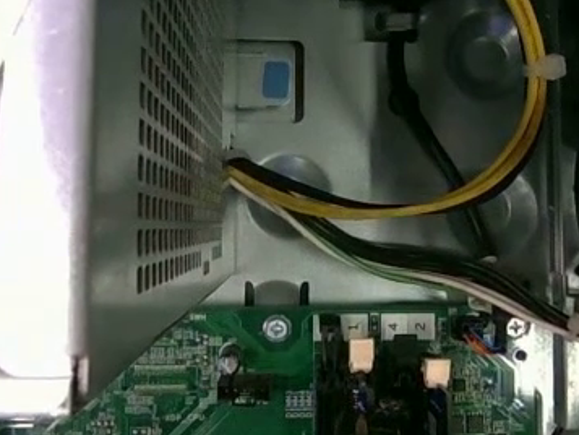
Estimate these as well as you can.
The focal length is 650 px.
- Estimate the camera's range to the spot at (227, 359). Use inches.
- roughly 7.6 inches
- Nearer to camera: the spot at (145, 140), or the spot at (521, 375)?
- the spot at (145, 140)
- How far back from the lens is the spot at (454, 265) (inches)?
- roughly 7.6 inches
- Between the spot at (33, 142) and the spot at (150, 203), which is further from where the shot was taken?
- the spot at (150, 203)
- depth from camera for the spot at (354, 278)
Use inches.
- roughly 8.0 inches
